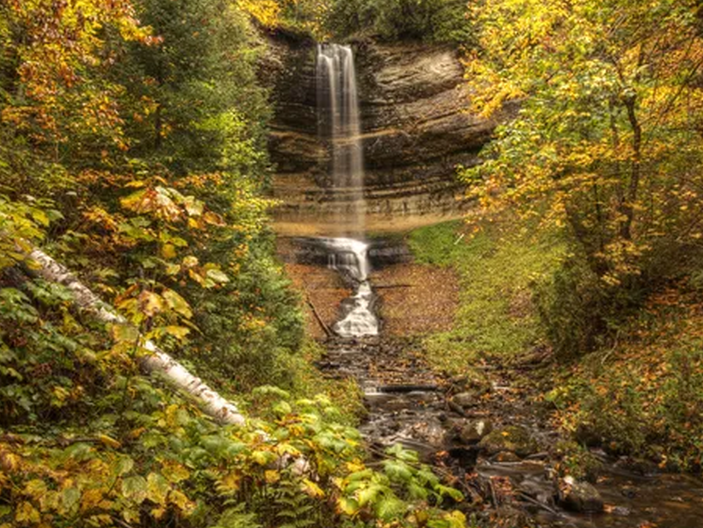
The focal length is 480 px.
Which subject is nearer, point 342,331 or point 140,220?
point 140,220

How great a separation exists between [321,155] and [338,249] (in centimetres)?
658

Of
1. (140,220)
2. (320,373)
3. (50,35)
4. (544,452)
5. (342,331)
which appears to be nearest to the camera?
(140,220)

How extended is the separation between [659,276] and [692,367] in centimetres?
319

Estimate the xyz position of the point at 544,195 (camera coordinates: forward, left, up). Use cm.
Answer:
(1000, -399, 144)

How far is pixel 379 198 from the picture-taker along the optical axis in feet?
89.8

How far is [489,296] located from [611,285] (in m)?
7.42

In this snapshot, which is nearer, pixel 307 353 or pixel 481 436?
pixel 481 436

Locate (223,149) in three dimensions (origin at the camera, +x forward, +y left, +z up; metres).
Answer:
(8.87, 2.44, 2.17)

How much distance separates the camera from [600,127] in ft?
32.8

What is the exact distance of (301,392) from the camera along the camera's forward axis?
29.2ft

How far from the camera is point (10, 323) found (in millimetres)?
3755

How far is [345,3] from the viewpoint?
28.6 metres

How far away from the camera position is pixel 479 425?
7.99m

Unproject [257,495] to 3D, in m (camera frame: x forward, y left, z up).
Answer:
(2.85, 0.56, -1.37)

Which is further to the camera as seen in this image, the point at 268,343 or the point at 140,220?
the point at 268,343

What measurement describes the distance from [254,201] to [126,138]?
306 cm

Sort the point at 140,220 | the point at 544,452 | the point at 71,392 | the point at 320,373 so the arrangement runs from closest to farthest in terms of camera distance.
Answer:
the point at 140,220
the point at 71,392
the point at 544,452
the point at 320,373

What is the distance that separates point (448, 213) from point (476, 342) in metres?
12.6

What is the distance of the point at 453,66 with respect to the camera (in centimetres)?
2580

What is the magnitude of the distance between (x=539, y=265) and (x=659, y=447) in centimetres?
1077

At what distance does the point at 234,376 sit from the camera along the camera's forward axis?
301 inches

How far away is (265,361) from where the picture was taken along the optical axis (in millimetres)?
8307
